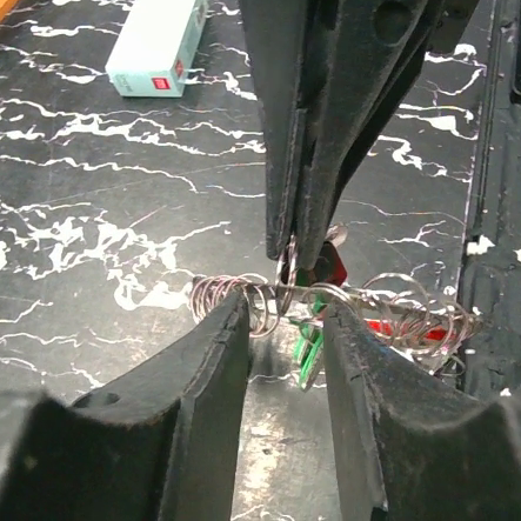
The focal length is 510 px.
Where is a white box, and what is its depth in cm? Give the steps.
Position in the image: (149, 59)
Edge pixels: (123, 25), (195, 49)
Size in pixels = √((195 - 123)² + (49 - 25)²) = 76 px
True size ≈ 6.3 cm
Depth = focal length · true size / size in pixels = 510 · 6.3 / 76 = 42.3 cm
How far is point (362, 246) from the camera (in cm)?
33.4
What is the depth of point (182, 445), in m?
0.061
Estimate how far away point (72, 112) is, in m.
0.429
